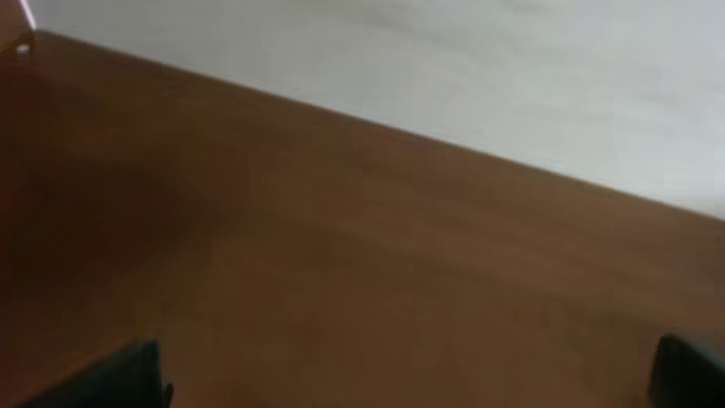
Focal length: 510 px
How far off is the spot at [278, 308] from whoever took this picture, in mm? 413 mm
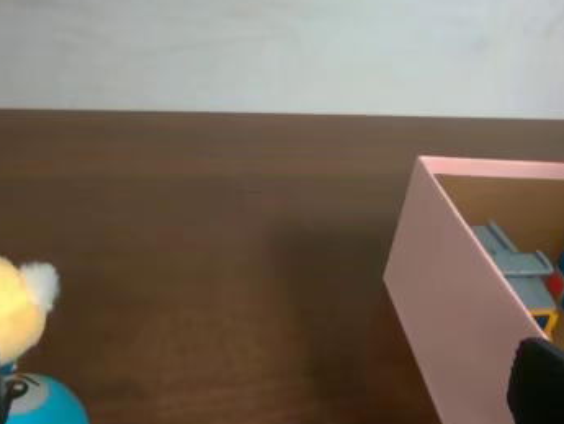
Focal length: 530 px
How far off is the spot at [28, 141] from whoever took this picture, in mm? 515 mm
